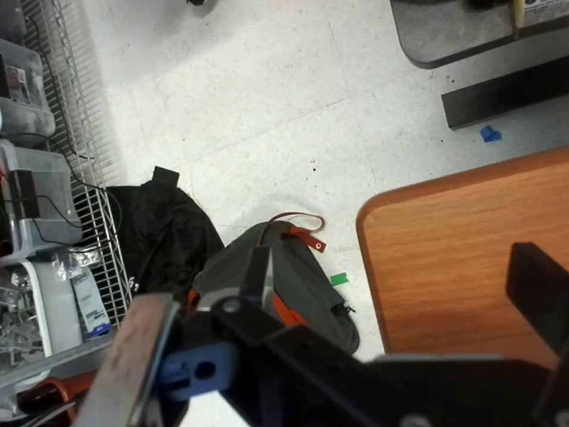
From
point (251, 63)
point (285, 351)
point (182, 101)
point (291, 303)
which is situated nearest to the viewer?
point (285, 351)

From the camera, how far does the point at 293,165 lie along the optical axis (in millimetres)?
1066

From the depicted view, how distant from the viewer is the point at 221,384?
0.119 m

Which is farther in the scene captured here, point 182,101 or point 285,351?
point 182,101

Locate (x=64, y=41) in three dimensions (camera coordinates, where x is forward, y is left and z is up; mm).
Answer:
(1362, 659, 520)

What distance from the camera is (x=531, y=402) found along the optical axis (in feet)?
0.261

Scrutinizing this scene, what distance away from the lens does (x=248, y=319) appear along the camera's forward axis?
0.110 meters

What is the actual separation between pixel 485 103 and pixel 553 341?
85.1cm

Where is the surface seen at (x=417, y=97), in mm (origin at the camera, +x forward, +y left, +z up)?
(938, -292, 255)

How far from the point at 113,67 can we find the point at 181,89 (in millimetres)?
252

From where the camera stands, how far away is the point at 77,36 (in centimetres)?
135.0

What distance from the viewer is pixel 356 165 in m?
0.998

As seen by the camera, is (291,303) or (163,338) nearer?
(163,338)

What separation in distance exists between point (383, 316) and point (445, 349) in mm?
36

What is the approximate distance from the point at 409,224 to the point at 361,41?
86.2 cm

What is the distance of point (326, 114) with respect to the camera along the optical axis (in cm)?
102.6

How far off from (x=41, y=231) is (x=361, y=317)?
0.796 m

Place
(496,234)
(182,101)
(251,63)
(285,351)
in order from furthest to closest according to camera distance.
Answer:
(182,101), (251,63), (496,234), (285,351)

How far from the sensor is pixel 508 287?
15.7cm

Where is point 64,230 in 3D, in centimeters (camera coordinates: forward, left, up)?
(116.3, 56.5, -4.5)

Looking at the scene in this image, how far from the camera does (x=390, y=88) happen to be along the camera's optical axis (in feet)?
3.155

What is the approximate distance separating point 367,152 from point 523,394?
93.2 centimetres

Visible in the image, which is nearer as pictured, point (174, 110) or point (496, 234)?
point (496, 234)
